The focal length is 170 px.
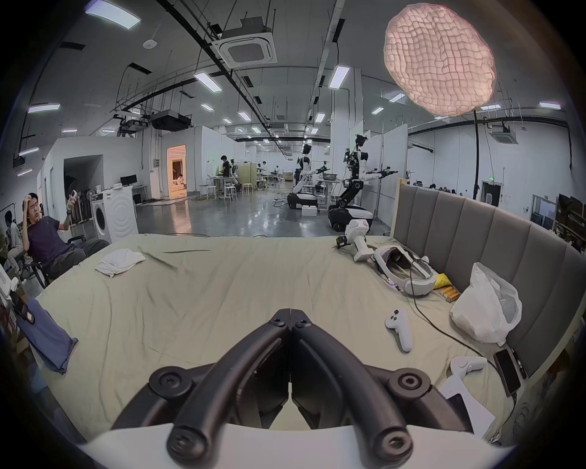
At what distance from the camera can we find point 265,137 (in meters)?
6.497

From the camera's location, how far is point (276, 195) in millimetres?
5749

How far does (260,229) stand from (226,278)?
2161 millimetres

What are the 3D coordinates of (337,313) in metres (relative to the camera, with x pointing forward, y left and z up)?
(0.443, -0.122, -0.220)

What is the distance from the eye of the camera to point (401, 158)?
6.962 ft

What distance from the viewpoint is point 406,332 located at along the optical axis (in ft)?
1.065

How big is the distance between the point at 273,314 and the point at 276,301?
0.057 meters

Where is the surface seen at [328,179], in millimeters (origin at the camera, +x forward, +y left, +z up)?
(3804, -810, 1256)

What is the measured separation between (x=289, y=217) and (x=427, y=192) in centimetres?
279.4

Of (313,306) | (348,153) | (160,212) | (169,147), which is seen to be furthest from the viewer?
(169,147)

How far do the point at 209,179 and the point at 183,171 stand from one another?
1.424 metres

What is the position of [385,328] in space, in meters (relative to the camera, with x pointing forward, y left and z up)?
(0.375, -0.244, -0.249)

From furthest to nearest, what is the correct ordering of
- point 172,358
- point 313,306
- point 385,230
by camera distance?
point 385,230 > point 313,306 > point 172,358

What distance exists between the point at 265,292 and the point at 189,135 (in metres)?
7.656

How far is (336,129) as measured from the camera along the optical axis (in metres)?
5.024

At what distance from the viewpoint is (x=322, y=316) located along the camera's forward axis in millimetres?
433

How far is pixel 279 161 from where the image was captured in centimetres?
667.1

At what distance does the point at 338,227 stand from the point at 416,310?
219.2 cm

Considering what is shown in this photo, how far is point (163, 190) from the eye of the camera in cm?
584.6

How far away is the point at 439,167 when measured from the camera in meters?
5.700

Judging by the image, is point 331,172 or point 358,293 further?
point 331,172

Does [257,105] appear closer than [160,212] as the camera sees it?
No

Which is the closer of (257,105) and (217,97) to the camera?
(217,97)
